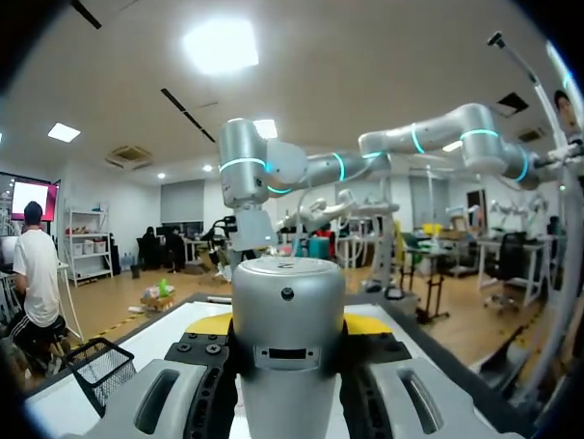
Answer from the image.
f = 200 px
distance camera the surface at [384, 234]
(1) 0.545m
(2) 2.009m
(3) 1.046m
(2) 2.009m
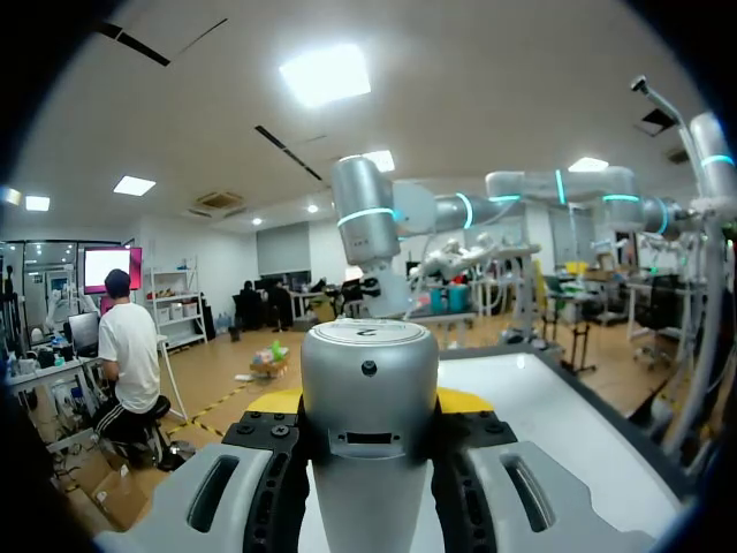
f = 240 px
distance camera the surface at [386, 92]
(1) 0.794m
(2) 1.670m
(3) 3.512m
(2) 1.670m
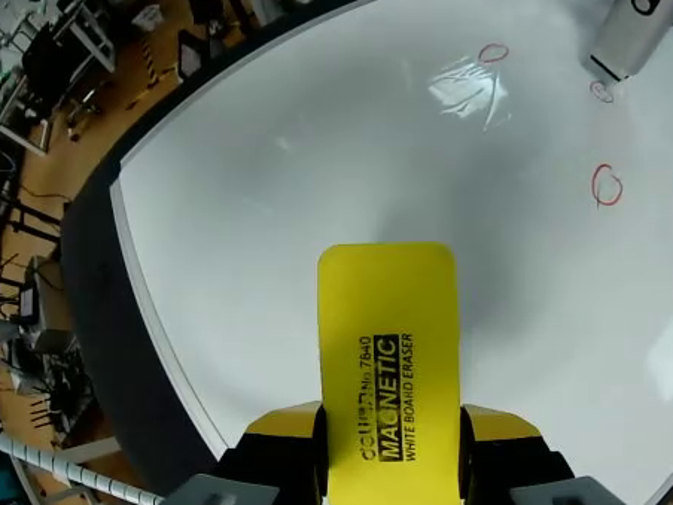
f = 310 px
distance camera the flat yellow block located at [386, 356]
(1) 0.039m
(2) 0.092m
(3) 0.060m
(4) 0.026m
(2) 0.092m
